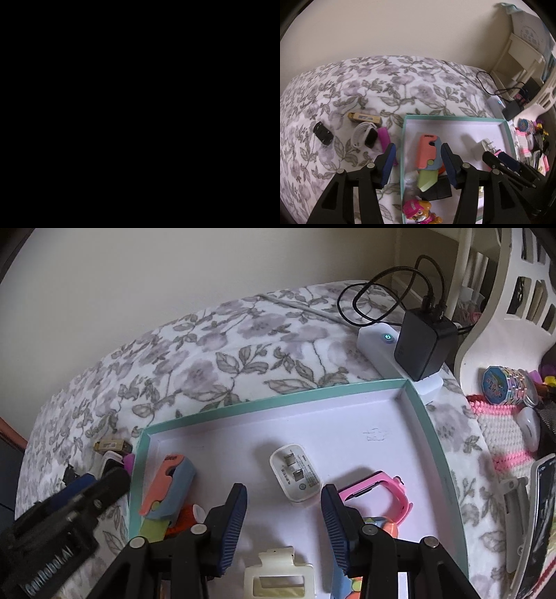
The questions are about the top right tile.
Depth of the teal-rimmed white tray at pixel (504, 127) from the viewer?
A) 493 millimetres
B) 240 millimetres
B)
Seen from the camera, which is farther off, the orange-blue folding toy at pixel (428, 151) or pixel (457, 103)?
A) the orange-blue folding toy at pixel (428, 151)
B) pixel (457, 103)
B)
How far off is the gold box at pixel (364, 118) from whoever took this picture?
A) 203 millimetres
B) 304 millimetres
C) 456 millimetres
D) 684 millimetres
A)
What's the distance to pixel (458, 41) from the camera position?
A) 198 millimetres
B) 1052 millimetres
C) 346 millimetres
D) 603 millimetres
C)
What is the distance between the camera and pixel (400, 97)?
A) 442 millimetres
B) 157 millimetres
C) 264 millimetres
C)
